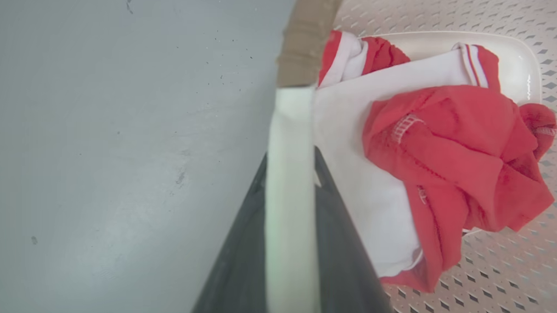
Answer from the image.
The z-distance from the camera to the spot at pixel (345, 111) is 0.17 metres.
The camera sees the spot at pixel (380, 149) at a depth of 0.16 metres.
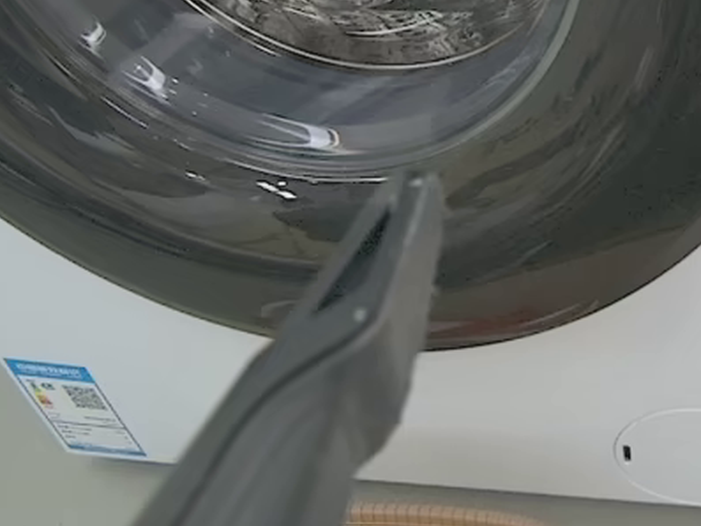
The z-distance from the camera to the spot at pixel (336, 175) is 0.47 metres.
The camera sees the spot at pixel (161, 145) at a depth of 0.49 metres.
